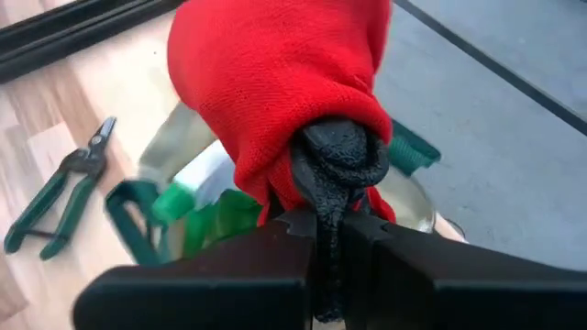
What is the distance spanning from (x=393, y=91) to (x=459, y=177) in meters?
0.53

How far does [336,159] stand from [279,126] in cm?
2.1

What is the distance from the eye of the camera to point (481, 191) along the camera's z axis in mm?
1262

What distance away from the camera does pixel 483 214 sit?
1.22 metres

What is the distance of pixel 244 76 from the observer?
0.338 ft

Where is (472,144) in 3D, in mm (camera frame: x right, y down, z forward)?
(822, -104, 1367)

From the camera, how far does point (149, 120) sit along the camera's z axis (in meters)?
0.36

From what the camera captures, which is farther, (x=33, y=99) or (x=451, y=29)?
(x=451, y=29)

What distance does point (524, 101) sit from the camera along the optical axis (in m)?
1.49

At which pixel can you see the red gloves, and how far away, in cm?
[274, 101], 9.8 cm

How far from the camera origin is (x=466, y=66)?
1.59 m

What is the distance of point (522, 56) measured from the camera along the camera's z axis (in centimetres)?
162.6

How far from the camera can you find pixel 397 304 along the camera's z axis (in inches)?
2.10

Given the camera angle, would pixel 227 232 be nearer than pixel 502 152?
Yes

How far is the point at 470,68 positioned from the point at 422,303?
6.150 ft

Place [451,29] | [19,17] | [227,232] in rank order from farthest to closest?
[451,29] → [19,17] → [227,232]

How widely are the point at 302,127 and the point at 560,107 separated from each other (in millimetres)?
1922

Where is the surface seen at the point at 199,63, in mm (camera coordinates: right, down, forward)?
(-37, -40, 115)
